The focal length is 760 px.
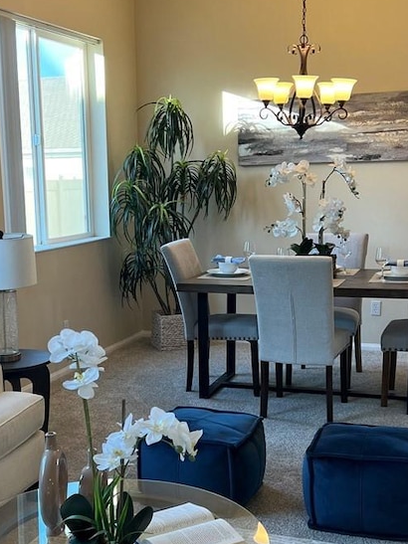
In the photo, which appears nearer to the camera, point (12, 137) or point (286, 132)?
point (12, 137)

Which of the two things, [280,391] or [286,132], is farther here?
[286,132]

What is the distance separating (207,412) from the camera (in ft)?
11.0

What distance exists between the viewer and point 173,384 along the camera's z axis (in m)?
4.95

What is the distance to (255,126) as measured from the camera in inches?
232

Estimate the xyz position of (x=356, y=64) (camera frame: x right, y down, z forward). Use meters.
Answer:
(1.11, -1.51, 5.64)

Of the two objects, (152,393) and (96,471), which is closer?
(96,471)

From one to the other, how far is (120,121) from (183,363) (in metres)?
1.98

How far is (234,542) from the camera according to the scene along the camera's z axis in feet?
6.32

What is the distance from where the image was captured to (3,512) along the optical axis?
2.18 meters

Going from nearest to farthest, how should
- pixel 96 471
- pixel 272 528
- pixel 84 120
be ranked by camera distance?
pixel 96 471 < pixel 272 528 < pixel 84 120

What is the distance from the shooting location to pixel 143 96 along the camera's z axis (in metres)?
6.25

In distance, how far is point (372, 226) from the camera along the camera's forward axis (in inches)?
227

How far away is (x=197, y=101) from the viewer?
6084 millimetres

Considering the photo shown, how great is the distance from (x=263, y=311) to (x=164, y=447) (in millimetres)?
1222

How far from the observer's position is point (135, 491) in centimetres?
227

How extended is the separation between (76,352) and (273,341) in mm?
2465

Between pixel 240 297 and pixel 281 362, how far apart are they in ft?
6.64

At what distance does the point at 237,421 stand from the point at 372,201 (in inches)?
117

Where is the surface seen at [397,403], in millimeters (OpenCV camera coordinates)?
(1142, 776, 4492)

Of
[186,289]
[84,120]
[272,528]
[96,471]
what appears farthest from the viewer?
[84,120]

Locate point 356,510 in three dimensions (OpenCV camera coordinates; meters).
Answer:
(0.57, 0.89, 2.82)

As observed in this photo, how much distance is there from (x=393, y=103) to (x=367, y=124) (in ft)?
0.74
